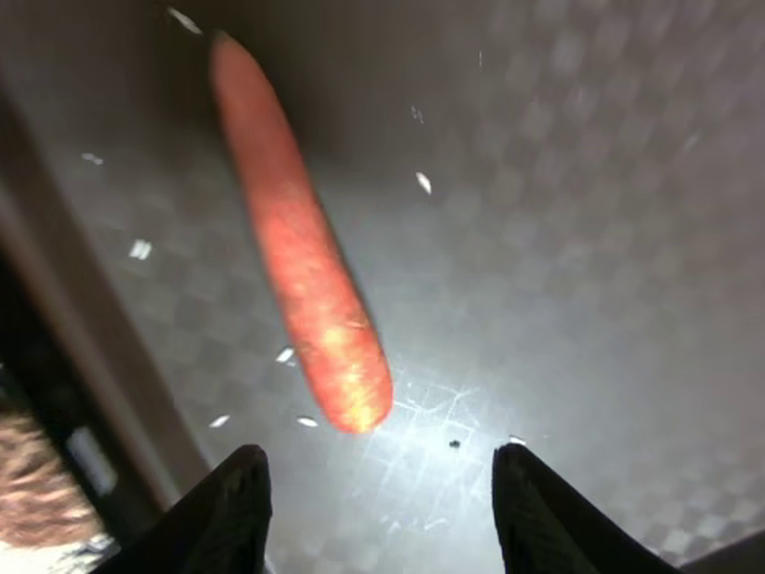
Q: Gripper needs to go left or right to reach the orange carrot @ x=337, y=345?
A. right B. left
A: B.
